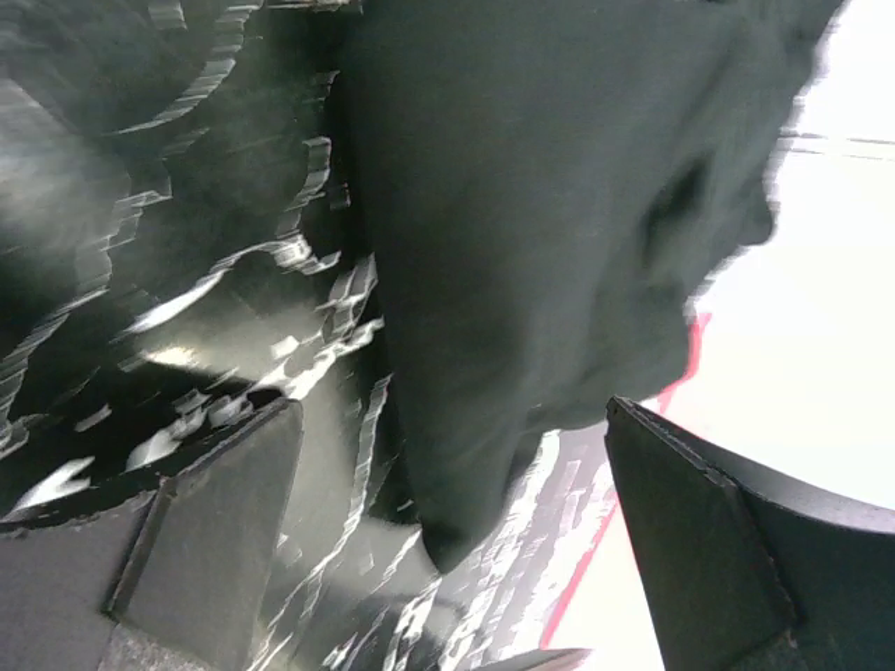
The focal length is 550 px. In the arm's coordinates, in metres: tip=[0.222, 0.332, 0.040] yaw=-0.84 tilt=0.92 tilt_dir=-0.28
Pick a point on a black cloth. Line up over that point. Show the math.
Black cloth: at (564, 157)
Spot straight below the gripper: (362, 372)
Error right in the image ~ 0.046 m
Error up in the image ~ 0.062 m
Image right, in the arm's axes = (cos(yaw), sin(yaw)) = (cos(-0.84), sin(-0.84)) = (0.667, -0.745)
Image up, in the arm's axes = (-sin(yaw), cos(yaw)) = (0.745, 0.667)
Move = error right * image right + error up * image up = 0.046 * (0.667, -0.745) + 0.062 * (0.745, 0.667) = (0.077, 0.007) m
Goal = tip + move = (0.222, 0.332) + (0.077, 0.007) = (0.299, 0.339) m
Distance to move = sqrt(0.077**2 + 0.007**2) = 0.077 m
Lined up to begin with (within 0.02 m)? 0.077 >= 0.02, so no
